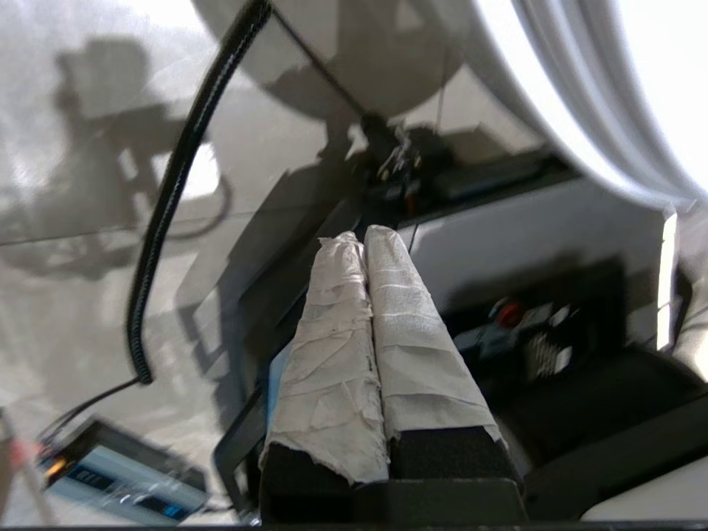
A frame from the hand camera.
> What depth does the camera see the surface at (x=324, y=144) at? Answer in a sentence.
The z-distance from the camera to the surface at (x=324, y=144) is 58.8 cm.
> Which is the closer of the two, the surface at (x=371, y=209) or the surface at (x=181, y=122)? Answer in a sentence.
Comparing how far the surface at (x=371, y=209) and the surface at (x=181, y=122) are from the camera, the nearer is the surface at (x=371, y=209).
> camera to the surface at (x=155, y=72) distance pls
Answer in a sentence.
From where the picture was taken, the surface at (x=155, y=72) is about 49.6 cm away.
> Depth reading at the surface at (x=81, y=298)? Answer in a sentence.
The z-distance from the camera to the surface at (x=81, y=298) is 57.0 cm.
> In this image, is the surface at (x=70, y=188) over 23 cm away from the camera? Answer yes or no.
Yes.
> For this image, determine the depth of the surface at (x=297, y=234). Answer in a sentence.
The range from the camera to the surface at (x=297, y=234) is 62.8 cm.
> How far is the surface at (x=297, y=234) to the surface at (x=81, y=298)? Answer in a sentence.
In the real scene, the surface at (x=297, y=234) and the surface at (x=81, y=298) are separated by 28.2 cm, point to point.
